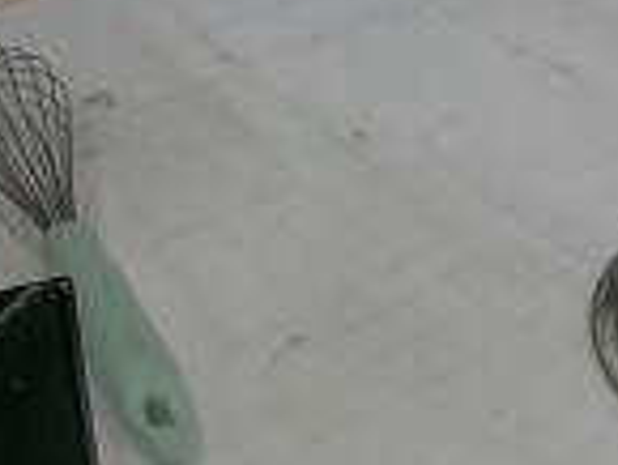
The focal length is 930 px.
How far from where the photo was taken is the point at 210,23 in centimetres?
59.1

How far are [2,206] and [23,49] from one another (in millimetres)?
175

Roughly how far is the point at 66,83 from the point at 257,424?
0.991 feet

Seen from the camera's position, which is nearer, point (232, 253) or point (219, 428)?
point (219, 428)

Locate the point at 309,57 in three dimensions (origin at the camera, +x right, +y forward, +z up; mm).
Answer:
(2, 534, 99)

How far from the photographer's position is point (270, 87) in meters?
0.512

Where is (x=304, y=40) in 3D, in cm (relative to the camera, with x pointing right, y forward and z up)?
(-0.1, 55.5, 11.2)

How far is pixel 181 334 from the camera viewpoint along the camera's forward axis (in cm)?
36.2

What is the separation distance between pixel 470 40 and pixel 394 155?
12.4 centimetres

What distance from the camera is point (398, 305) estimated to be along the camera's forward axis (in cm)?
35.5

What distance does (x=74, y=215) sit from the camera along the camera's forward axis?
434 millimetres

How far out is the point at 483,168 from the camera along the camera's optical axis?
42.1 cm

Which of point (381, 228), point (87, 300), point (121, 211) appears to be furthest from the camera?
point (121, 211)

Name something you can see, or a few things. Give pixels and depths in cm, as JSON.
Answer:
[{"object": "whisk", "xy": [70, 245], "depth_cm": 37.9}]

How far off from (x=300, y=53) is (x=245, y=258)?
0.187m

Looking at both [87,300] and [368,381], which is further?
[87,300]

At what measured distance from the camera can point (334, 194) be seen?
1.384ft

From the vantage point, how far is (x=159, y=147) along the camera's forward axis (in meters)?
0.479
